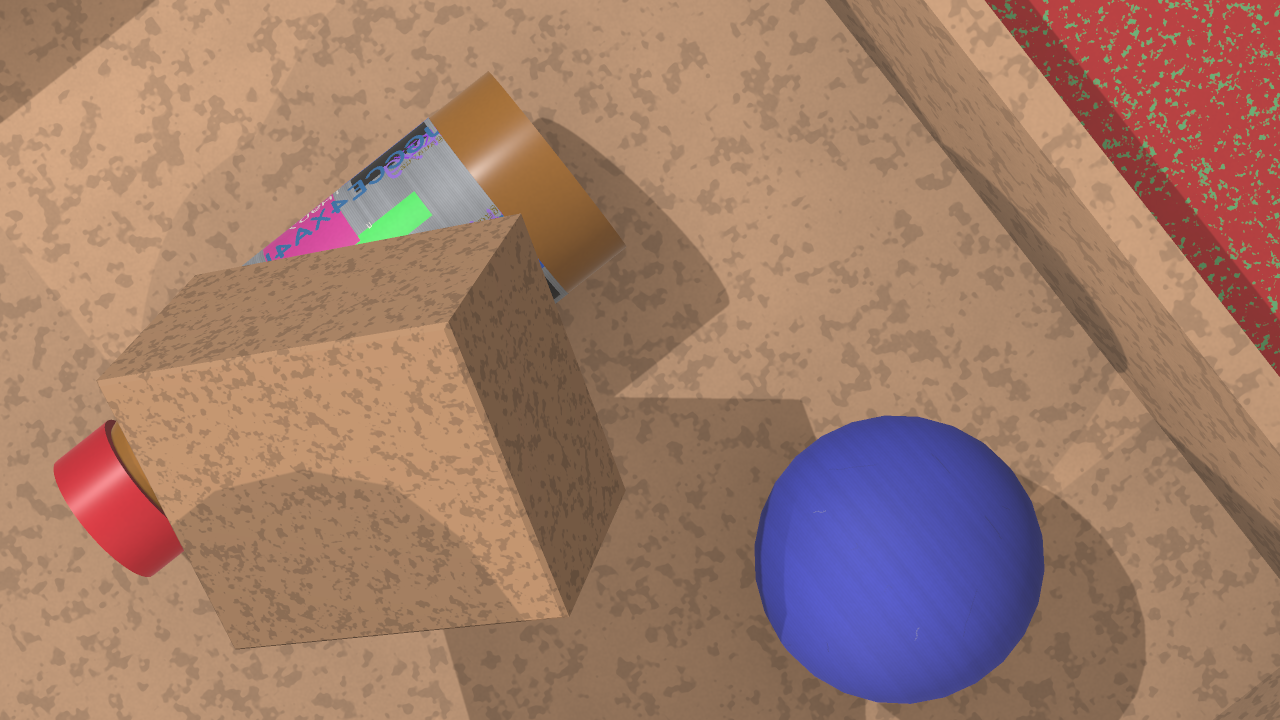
* **the ball located at column 899, row 559 width (real):** 5.5 centimeters
* **the box located at column 373, row 438 width (real):** 7.7 centimeters
* **camera-to-box located at column 373, row 438 distance:** 29.6 centimeters
* **camera depth of the ball located at column 899, row 559:** 33.6 centimeters
* **distance between the box located at column 373, row 438 and the ball located at column 899, row 559:** 10.2 centimeters
